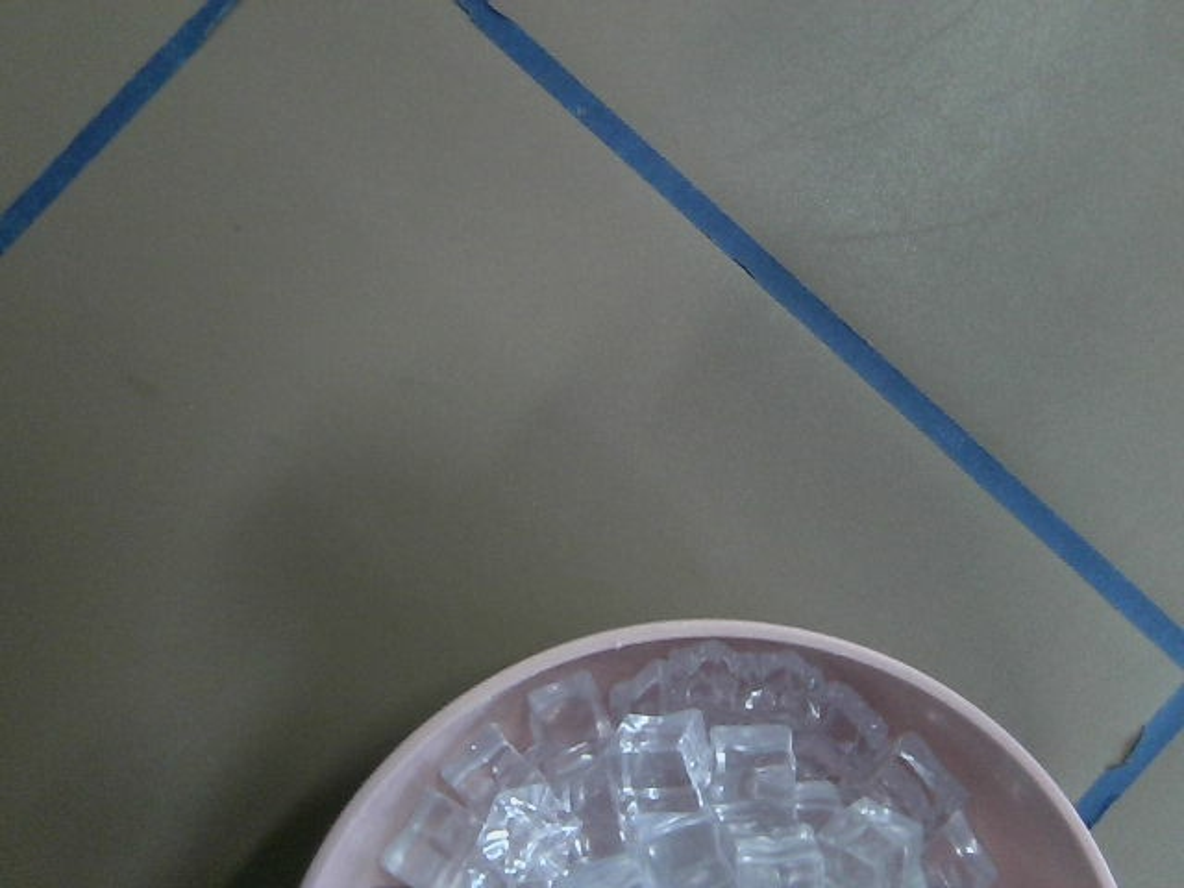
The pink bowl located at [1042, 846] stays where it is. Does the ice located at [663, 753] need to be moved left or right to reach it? right
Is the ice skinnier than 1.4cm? No.
